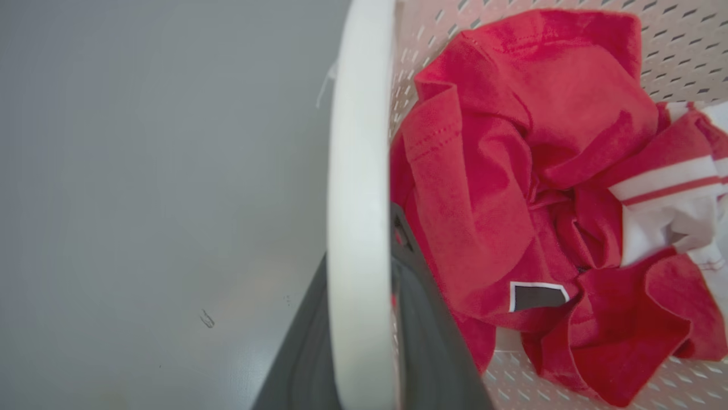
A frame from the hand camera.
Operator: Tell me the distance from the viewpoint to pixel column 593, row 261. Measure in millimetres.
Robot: 147 mm
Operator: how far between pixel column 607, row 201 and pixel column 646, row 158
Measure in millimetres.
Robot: 28 mm
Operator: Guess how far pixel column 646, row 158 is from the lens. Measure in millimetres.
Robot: 119 mm
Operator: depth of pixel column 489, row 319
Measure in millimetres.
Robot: 149 mm
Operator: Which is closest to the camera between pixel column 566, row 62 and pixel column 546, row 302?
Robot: pixel column 566, row 62
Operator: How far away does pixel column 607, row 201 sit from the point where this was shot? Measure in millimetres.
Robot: 138 mm
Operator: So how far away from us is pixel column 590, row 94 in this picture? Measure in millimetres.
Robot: 117 mm
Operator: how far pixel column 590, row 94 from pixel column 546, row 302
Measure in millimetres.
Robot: 107 mm
